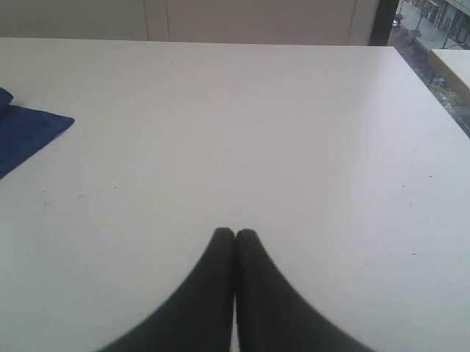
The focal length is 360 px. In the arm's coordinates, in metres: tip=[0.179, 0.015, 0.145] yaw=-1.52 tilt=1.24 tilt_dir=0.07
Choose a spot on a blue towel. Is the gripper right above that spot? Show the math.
Blue towel: pixel (26, 132)
Going straight down, the gripper lands: below the picture
Offset right in the picture ≈ -0.253 m
Offset up in the picture ≈ 0.291 m
Picture right, in the arm's axes = (cos(yaw), sin(yaw)) = (cos(-1.52), sin(-1.52)) = (0.051, -0.999)
Picture up, in the arm's axes = (-sin(yaw), cos(yaw)) = (0.999, 0.051)
Move = offset right * picture right + offset up * picture up = -0.253 * (0.051, -0.999) + 0.291 * (0.999, 0.051) = (0.278, 0.268) m
New position = tip + move = (0.179, 0.015) + (0.278, 0.268) = (0.457, 0.283) m
Distance to move = sqrt(0.278^2 + 0.268^2) = 0.386 m
Lined up (within 0.02 m)? 0.386 >= 0.02, so no
